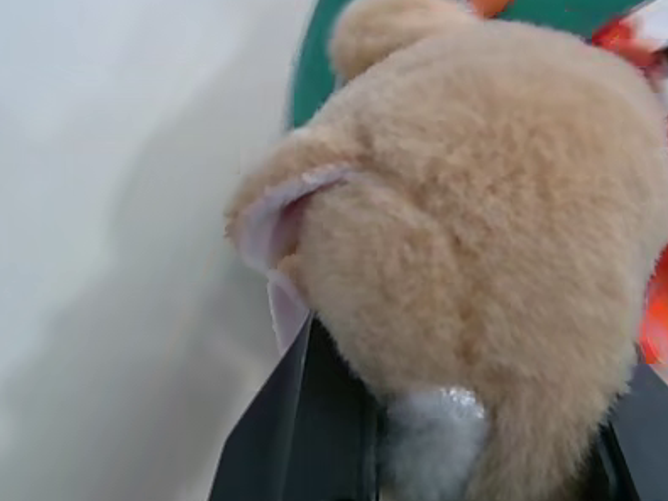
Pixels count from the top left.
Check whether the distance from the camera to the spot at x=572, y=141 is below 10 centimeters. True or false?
True
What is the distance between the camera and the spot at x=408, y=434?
6.5 centimeters
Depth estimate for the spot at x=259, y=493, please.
6.2 centimeters
